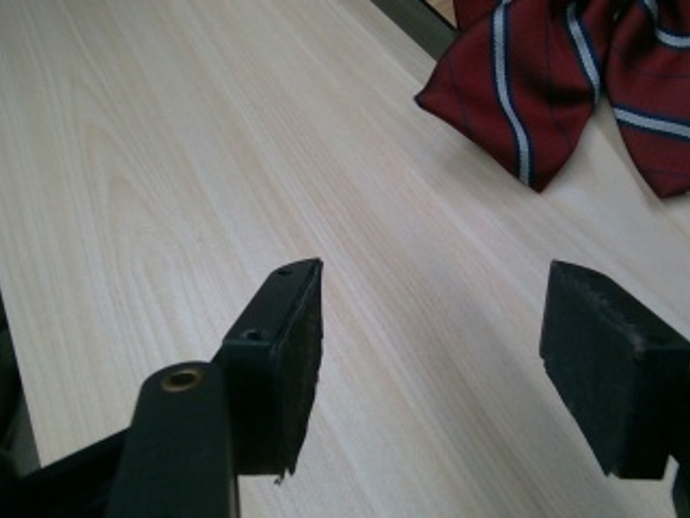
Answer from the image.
Give me the depth of the point at (348, 184).
around 8.0 inches
Pick the farther one: the point at (324, 473) or the point at (270, 255).
the point at (270, 255)
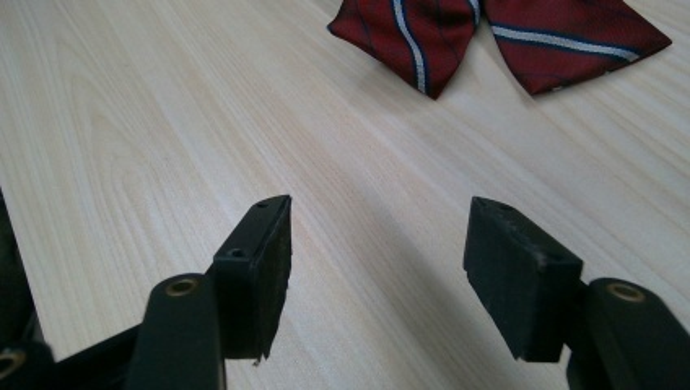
Give me the depth of the point at (487, 186).
around 6.0 inches
Pick the farther one: the point at (545, 23) or the point at (91, 184).
the point at (91, 184)
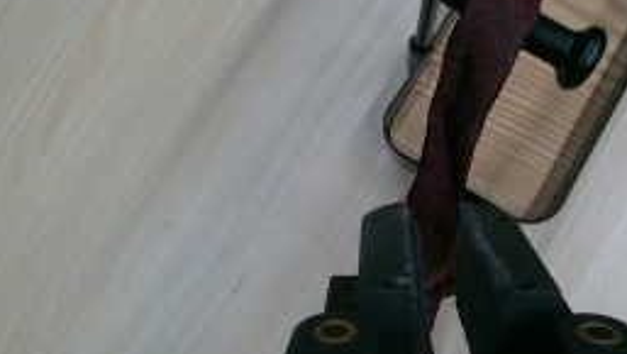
Give me the depth of the point at (179, 150).
around 12.3 inches
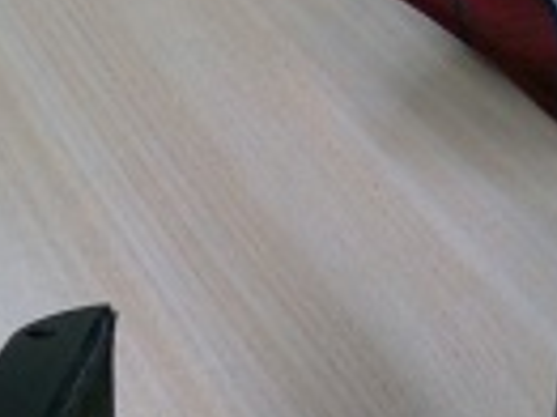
Give me the depth of the point at (159, 206).
around 7.3 inches
